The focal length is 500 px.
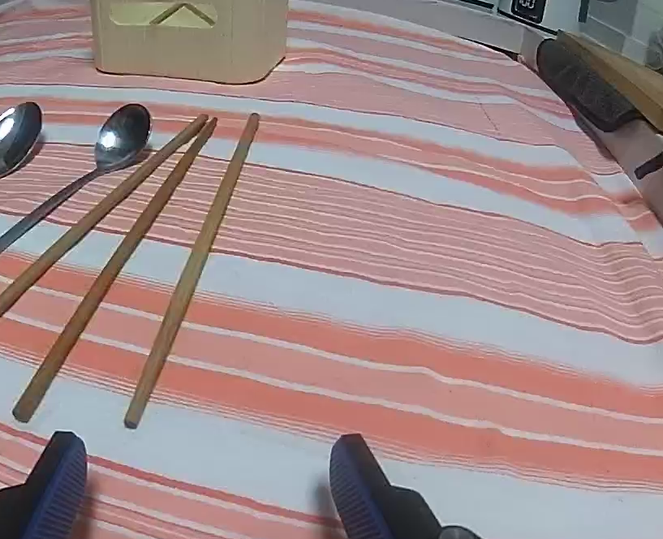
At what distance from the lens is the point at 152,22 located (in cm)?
35.8

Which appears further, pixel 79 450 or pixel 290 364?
pixel 290 364

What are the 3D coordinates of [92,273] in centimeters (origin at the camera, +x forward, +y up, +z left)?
(18.9, -0.1, 9.8)

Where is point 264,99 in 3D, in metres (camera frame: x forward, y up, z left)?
(0.362, 0.129, 0.046)

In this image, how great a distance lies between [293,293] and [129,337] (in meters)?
0.068

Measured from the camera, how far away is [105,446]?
132 mm

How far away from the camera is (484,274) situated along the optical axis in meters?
0.233

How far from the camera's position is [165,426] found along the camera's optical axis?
14.3 centimetres

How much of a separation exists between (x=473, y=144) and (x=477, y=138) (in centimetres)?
1.4

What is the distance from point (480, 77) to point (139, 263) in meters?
0.447

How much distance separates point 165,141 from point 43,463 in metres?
0.239

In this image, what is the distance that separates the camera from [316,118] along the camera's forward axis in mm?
341

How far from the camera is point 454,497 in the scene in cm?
14.2

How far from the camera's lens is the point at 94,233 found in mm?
210

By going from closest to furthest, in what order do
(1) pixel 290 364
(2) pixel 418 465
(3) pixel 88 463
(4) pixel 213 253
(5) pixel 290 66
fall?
(3) pixel 88 463 < (2) pixel 418 465 < (1) pixel 290 364 < (4) pixel 213 253 < (5) pixel 290 66

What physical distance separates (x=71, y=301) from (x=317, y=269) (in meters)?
0.103

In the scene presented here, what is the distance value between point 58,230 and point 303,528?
6.82 inches

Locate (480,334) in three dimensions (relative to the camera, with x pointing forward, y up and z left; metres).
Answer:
(0.200, -0.025, -0.063)

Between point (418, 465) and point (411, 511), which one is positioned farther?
point (418, 465)

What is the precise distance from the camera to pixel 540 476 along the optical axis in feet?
0.497

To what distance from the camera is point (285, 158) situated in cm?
28.9

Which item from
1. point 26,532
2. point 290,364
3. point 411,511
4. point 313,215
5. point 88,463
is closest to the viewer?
point 26,532

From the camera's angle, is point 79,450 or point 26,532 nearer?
point 26,532
